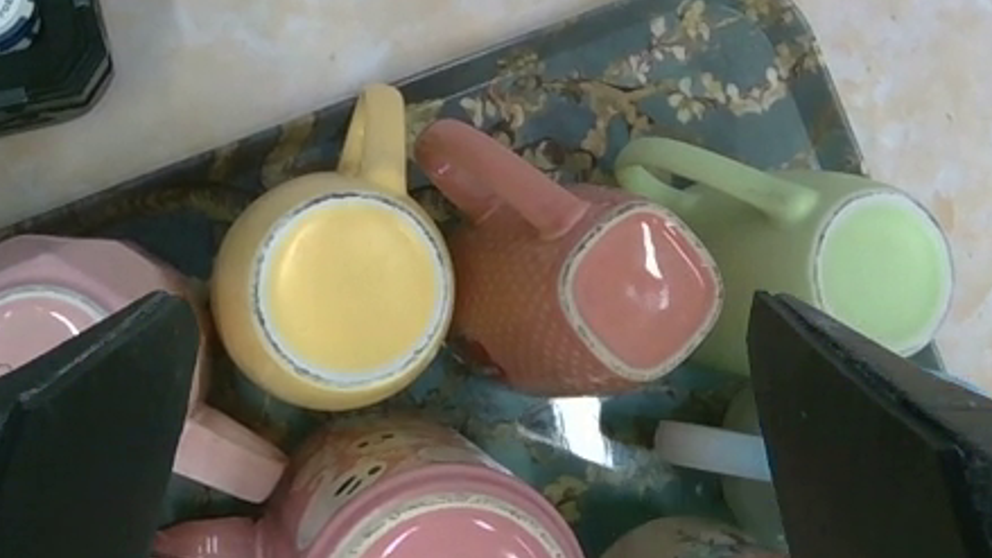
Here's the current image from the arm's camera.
With the salmon mug at (41,283) as the reference, is the handle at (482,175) down or up on screen? up
After a forward step of 44 mm, would the gripper's fingertips sit short of the yellow mug at (335,260)? (Y/N) Y
Gripper stays still; the green mug at (814,236) moves. Left or right in the image to align? left
left or right: which way does the salmon mug at (41,283) go to reach the green mug at (814,236)? right
